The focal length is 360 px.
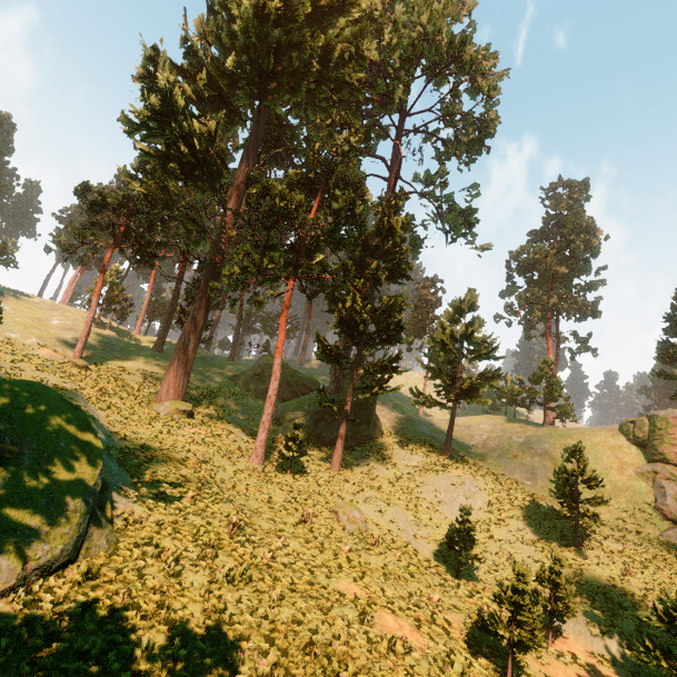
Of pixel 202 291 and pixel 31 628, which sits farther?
pixel 202 291

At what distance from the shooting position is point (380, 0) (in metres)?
35.5

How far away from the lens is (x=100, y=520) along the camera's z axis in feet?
36.6

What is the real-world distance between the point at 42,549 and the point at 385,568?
42.1 feet

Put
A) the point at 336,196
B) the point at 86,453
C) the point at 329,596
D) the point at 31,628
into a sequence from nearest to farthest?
the point at 31,628 → the point at 86,453 → the point at 329,596 → the point at 336,196

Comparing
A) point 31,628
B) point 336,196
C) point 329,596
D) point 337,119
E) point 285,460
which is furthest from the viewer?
point 337,119

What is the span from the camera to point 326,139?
2946 cm

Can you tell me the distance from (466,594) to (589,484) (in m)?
11.4

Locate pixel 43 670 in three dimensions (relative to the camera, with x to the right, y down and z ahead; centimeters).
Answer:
(-625, 705, 736)

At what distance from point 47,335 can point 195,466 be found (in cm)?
2533

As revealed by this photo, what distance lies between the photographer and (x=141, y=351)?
1598 inches

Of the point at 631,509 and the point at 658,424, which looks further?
the point at 658,424

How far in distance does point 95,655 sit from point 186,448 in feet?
43.2

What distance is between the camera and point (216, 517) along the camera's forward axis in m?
14.5

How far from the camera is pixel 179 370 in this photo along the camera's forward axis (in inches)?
1100

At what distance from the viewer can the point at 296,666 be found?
9.47m

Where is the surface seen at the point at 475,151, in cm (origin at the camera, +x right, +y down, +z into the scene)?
(1612, -2201, 4256)

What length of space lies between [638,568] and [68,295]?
79.1 meters

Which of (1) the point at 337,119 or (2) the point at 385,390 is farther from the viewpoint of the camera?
(1) the point at 337,119

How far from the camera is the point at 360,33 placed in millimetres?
31133

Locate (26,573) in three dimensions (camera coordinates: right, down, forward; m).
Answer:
(-7.93, 5.96, 8.84)

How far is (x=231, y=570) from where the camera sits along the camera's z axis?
11.8 metres

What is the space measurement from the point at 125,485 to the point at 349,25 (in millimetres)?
46886
